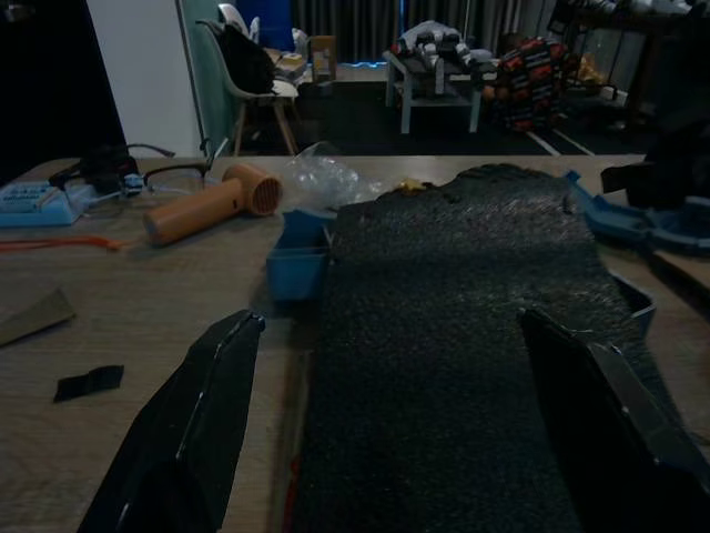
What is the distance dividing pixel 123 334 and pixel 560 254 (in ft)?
0.859

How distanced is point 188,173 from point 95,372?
0.762ft

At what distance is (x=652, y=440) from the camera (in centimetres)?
6.2

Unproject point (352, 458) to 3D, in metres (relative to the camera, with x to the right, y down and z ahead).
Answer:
(-0.001, 0.070, 0.165)

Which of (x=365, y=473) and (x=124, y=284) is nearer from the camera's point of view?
(x=365, y=473)

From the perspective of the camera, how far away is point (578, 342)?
8.1 centimetres

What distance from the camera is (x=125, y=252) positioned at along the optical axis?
367 mm

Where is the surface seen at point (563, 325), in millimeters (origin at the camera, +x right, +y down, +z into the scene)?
(42, 11, 89)

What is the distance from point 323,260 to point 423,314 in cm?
8.7

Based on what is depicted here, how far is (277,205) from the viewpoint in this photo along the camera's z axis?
415 millimetres

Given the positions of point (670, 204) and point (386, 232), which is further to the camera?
point (670, 204)

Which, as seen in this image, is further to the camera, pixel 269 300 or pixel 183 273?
pixel 183 273

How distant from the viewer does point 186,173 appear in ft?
1.408

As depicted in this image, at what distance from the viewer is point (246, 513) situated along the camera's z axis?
0.186m

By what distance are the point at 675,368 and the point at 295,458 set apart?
0.223m

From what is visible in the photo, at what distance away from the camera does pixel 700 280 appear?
302 mm

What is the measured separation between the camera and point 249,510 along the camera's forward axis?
0.187 metres
